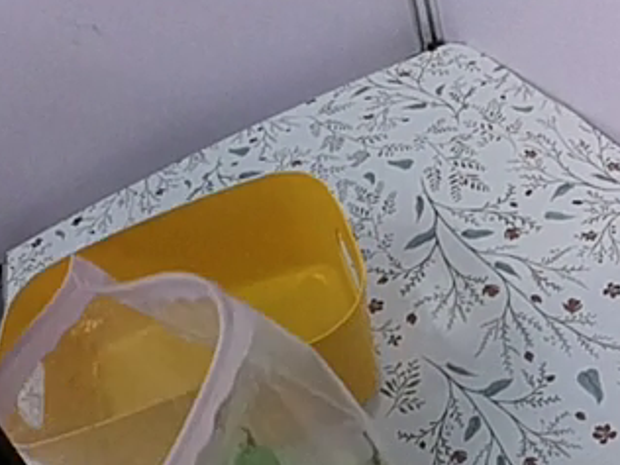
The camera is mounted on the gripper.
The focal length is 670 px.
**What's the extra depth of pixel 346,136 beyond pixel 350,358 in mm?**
352 mm

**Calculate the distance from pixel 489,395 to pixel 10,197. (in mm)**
701 mm

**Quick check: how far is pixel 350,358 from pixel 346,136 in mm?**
408 mm

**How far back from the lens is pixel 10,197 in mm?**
877 mm

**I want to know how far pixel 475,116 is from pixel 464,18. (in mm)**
196 mm

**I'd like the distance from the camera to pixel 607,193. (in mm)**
621 mm

